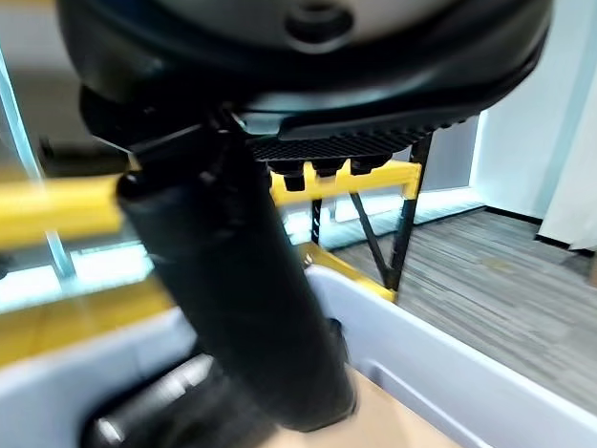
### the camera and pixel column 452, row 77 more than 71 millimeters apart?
No.

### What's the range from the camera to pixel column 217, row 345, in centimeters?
8.1 centimeters.

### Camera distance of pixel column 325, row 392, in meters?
0.102 meters.

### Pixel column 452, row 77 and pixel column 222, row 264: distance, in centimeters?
6.3 centimeters.

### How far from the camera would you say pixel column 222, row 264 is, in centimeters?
7.4 centimeters.

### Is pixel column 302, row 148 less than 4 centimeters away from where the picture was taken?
No.

